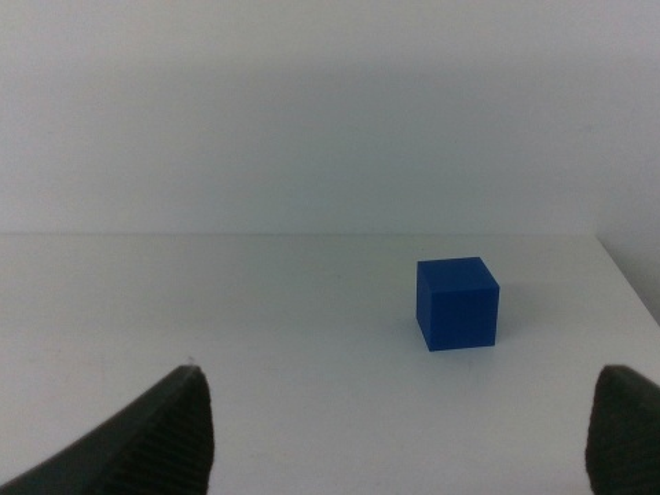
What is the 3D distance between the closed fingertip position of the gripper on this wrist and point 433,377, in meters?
0.321

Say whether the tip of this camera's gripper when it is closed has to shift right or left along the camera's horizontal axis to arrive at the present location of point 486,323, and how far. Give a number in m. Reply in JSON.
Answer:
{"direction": "right", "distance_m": 0.100}

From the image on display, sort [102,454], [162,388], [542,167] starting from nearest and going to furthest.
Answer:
[102,454], [162,388], [542,167]

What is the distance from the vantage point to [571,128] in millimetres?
588

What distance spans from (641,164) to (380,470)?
42.4 centimetres

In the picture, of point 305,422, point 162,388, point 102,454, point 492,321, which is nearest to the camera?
point 102,454

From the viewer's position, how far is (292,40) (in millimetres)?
573

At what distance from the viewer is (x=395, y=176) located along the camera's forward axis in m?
0.621

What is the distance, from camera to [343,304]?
20.72 inches

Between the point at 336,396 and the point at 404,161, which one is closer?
the point at 336,396

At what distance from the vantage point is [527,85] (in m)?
0.575

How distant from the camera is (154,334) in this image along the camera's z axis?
1.618ft

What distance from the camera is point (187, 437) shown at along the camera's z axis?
10.6cm

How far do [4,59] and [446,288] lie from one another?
0.468m

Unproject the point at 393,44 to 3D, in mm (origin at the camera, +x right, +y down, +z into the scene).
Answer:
(59, -185, 568)

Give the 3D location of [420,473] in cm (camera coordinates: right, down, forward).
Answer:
(5.1, 12.7, 34.8)

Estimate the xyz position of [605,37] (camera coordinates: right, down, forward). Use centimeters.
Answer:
(24.8, -18.9, 55.2)

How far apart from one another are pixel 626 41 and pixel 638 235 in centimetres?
19.6

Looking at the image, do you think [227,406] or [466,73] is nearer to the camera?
[227,406]

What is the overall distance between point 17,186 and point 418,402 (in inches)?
19.08

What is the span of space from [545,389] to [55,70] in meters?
0.517

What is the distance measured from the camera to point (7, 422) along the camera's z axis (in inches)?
15.85

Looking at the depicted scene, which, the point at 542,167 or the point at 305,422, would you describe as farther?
the point at 542,167

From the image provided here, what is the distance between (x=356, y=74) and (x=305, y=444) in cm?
35.1

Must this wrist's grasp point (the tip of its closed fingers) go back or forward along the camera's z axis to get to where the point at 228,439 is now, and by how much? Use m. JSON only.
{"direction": "forward", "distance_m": 0.262}

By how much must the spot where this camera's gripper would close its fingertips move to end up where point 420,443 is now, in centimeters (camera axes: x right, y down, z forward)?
(4.1, 8.5, 25.2)

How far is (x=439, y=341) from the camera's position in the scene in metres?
0.451
